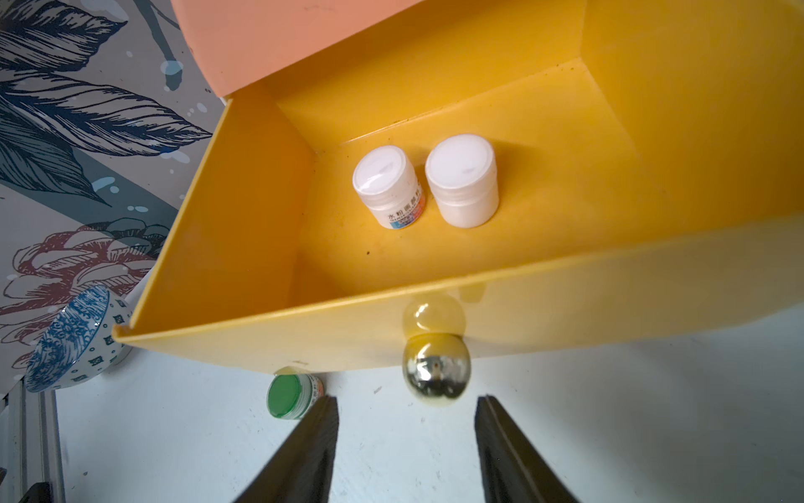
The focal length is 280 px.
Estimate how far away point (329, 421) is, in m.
0.087
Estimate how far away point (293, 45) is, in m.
0.132
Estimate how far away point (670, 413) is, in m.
0.166
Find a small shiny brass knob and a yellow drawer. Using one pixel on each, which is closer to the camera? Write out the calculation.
Small shiny brass knob: pixel (436, 362), depth ≈ 8.7 cm
Yellow drawer: pixel (635, 107), depth ≈ 13.6 cm
Compare the depths: 8.7 < 13.6
Answer: small shiny brass knob
